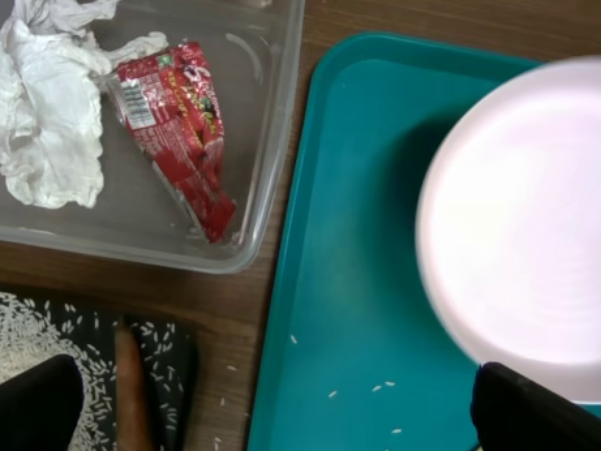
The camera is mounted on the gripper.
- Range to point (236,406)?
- 29.8 centimetres
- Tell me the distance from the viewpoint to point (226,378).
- 29.8 centimetres
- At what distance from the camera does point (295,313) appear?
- 30.3 centimetres
